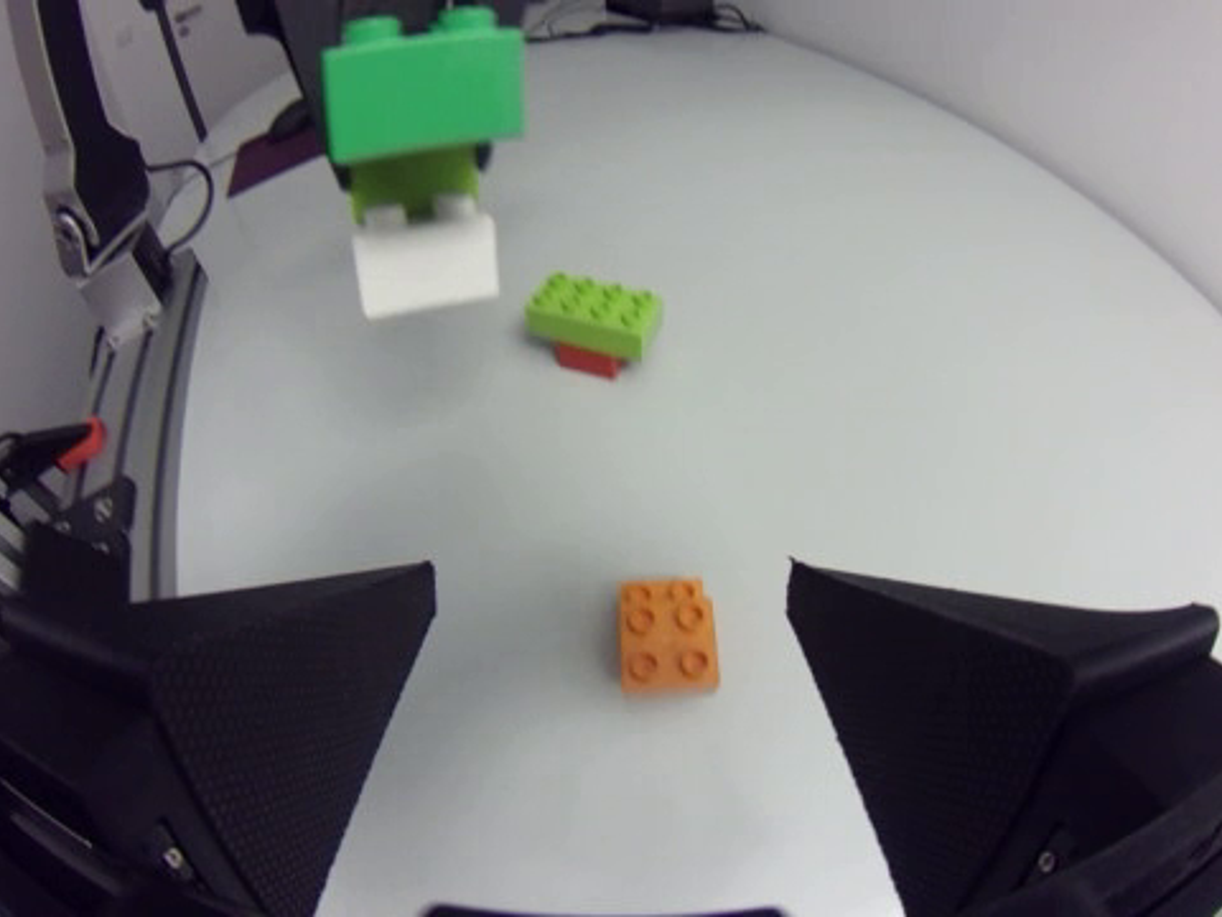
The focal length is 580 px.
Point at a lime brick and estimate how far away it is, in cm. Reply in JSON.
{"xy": [596, 304], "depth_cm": 28.1}
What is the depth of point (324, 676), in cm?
6.7
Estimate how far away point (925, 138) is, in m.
0.520
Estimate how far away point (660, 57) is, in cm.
71.1
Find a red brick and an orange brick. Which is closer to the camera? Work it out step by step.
Red brick: pixel (586, 362), depth ~ 30.4 cm
Orange brick: pixel (668, 635), depth ~ 18.0 cm
Comparison: 18.0 < 30.4
Closer: orange brick
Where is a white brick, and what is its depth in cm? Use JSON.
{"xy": [431, 263], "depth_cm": 11.6}
